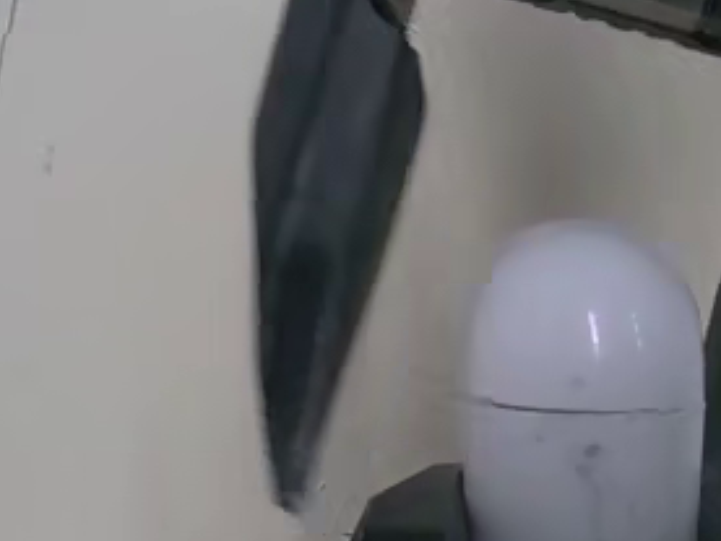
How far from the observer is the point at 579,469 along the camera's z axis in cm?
7.6

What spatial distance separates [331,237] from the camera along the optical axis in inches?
4.31

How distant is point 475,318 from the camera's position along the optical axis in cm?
8.9

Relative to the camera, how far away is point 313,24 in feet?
0.380

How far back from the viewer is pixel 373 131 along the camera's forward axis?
0.371 feet

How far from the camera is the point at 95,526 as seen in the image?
0.248 m

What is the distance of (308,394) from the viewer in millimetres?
108

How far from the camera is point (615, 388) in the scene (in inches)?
3.02

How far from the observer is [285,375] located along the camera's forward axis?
0.108 meters

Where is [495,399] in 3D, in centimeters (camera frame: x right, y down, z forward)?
(1.1, 1.0, 8.1)

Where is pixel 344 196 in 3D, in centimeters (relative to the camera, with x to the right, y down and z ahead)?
(-0.1, -0.8, 11.1)
